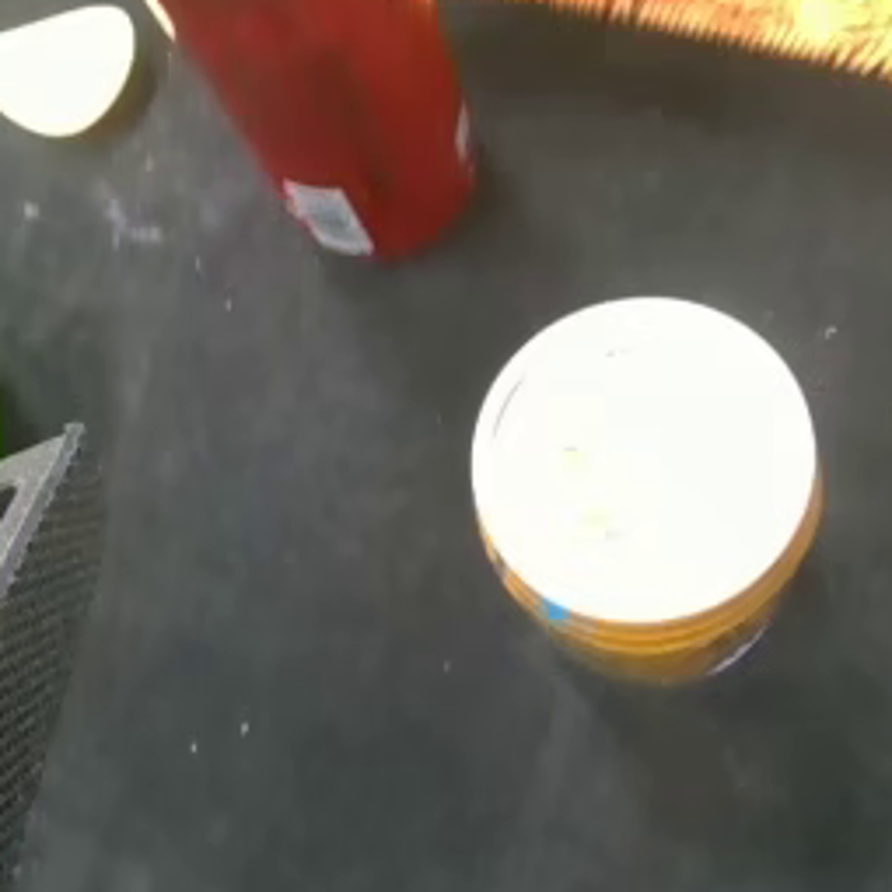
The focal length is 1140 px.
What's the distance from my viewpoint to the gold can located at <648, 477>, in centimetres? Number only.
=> 19.9
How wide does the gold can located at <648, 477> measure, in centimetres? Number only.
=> 6.3
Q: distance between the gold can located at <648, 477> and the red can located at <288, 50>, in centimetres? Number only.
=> 11.5
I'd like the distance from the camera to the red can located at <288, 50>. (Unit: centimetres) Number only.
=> 23.0
